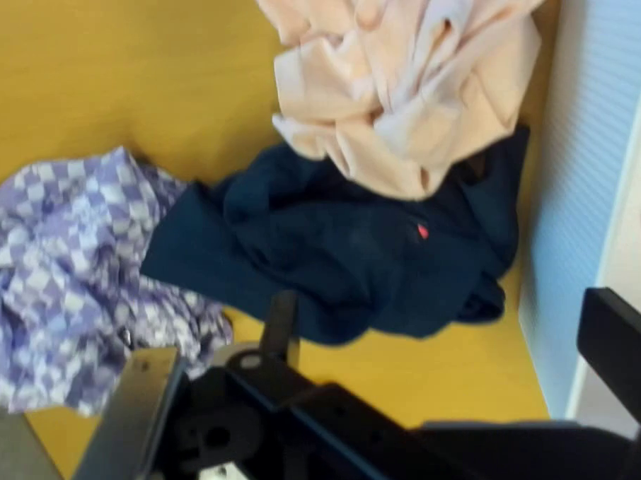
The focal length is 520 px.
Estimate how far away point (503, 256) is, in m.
0.413
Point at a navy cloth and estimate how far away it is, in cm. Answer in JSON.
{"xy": [392, 266], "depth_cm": 37.5}
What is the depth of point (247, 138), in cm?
42.3
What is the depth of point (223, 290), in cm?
38.3
